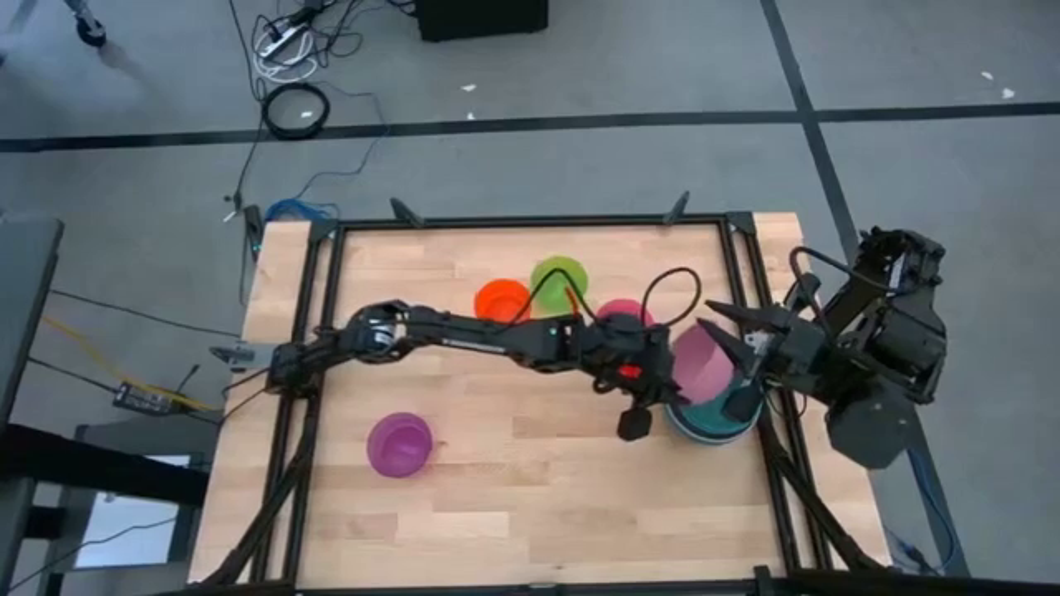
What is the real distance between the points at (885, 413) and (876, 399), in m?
0.013
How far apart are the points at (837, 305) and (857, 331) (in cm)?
27.3
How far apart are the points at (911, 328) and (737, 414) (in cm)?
18.8
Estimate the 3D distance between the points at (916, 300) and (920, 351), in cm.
7.9
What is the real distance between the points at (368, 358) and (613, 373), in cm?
35.4
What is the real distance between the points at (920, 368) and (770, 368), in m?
0.135
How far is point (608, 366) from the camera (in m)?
0.781
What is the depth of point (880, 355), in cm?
53.5
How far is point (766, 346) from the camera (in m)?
0.593
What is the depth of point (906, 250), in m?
0.629
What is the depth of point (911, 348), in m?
0.518
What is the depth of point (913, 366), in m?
0.522
